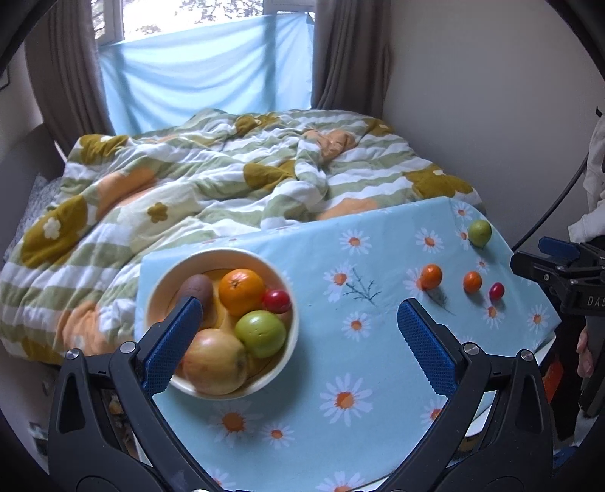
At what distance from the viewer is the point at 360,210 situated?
0.626 m

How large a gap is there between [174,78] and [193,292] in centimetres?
137.1

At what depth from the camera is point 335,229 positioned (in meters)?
0.391

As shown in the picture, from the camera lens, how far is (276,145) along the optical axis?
3.019 feet

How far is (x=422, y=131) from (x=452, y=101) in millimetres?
269

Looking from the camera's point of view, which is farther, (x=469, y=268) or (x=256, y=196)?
(x=256, y=196)

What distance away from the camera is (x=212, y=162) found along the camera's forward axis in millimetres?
767

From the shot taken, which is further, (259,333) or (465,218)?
(465,218)

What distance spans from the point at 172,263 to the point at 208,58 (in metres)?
1.286

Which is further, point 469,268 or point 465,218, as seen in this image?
point 465,218

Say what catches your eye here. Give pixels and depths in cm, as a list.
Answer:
- big apple (214,361): 17.7 cm
- red tomato (496,291): 28.6 cm
- cherry tomato (277,301): 25.4 cm
- green apple (260,333): 21.8 cm
- kiwi (197,290): 26.1 cm
- bowl (287,341): 24.0 cm

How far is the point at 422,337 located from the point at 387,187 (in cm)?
69.7

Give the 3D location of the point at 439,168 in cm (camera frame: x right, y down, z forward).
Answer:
(49.7, -22.6, 71.2)

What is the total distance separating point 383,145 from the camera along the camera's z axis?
93.9 cm

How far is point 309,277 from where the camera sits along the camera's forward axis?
12.99 inches

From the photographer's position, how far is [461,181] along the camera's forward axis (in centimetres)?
63.3

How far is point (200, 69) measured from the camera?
103.0 centimetres

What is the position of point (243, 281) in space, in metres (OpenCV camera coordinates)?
(-0.066, 0.057, 0.259)
